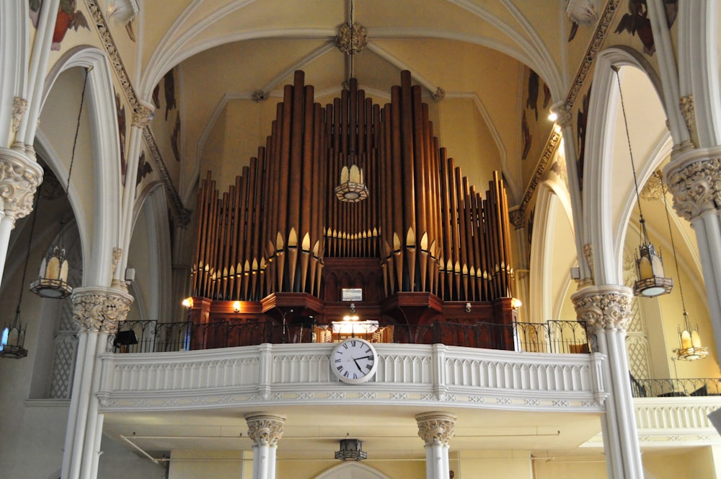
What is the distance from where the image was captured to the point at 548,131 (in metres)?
16.2

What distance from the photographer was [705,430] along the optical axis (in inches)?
609

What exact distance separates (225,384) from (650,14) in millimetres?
8352

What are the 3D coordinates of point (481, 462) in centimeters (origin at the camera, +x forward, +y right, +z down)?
(1587, 251, 464)

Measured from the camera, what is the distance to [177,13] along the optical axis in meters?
14.6

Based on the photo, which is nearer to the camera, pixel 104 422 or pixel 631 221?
pixel 104 422

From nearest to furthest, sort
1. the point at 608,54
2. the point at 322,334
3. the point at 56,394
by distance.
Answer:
the point at 608,54 < the point at 322,334 < the point at 56,394

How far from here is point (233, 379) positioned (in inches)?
485

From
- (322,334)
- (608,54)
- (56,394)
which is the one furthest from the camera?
(56,394)

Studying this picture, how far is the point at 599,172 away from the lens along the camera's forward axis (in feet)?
42.8

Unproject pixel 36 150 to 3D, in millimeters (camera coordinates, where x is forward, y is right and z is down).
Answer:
(13477, -5725, -1573)

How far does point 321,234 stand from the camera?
15.0 m

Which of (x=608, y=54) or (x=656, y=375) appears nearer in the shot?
(x=608, y=54)

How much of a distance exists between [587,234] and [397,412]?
14.8 ft

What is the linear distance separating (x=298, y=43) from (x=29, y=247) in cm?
779

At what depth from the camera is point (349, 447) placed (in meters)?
14.2

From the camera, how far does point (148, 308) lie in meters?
17.7

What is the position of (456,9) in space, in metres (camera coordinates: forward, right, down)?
(15.87, 1.99, -4.78)

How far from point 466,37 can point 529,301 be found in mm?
6247

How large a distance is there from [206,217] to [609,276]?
26.4 ft

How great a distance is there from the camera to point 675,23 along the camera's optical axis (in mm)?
9672

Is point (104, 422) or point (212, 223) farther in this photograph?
point (212, 223)

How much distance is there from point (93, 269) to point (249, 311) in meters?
3.12
